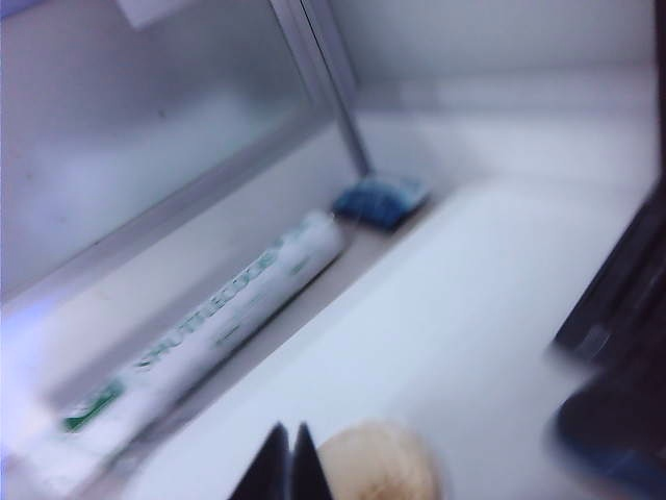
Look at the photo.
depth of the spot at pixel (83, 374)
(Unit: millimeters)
562 millimeters, roughly.
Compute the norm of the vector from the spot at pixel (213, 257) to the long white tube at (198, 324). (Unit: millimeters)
~130 millimeters
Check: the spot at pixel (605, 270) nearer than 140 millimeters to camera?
No.
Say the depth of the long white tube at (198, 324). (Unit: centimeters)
I'd say 51.3 centimeters.
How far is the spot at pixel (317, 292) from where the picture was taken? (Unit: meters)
0.581 meters from the camera.
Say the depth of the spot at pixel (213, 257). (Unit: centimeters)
Its depth is about 62.1 centimeters.
